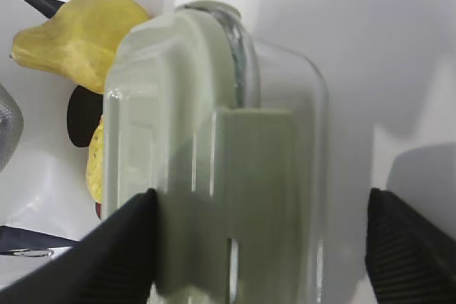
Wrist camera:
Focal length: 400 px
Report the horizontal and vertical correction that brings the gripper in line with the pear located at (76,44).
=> You'd go 4.8 inches to the left and 0.5 inches up.
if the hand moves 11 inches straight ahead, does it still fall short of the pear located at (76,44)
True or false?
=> false
